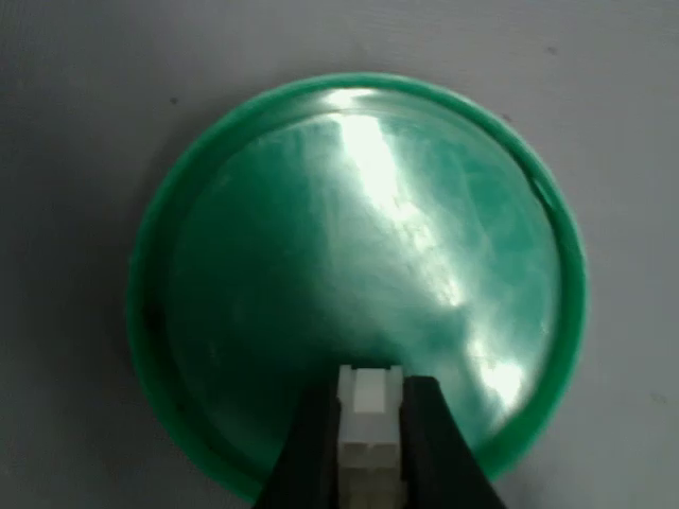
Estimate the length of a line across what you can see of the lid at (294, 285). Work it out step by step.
Physical size ≈ 8.9 cm
Opposite edges: (128, 300), (582, 260)
Apparent size = √((582 − 128)² + (300 − 260)²) = 456 px
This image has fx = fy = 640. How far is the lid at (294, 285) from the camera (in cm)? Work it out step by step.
Distance from the camera = focal length × physical size / apparent size = 640 × 8.9 / 456 = 12.5 cm
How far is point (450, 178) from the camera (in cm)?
12.3
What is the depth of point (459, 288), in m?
0.127
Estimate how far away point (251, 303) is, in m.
0.122
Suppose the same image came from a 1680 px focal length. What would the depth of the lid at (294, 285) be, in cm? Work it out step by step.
Distance from the camera = focal length × physical size / apparent size = 1680 × 8.9 / 456 = 32.8 cm
